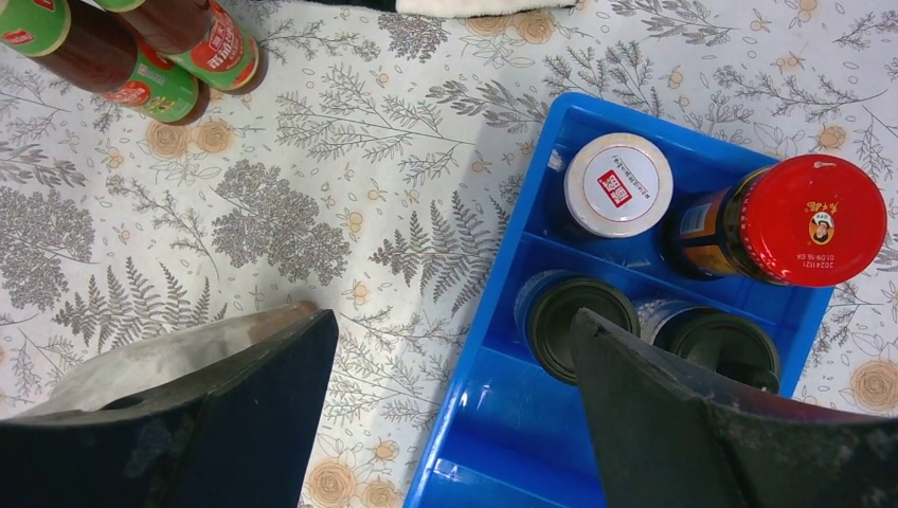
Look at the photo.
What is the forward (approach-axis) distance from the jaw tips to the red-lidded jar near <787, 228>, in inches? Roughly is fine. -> 3
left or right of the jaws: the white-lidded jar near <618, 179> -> right
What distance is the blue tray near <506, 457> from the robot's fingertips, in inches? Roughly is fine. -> 10
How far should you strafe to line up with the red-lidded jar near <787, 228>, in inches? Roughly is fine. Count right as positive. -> +6
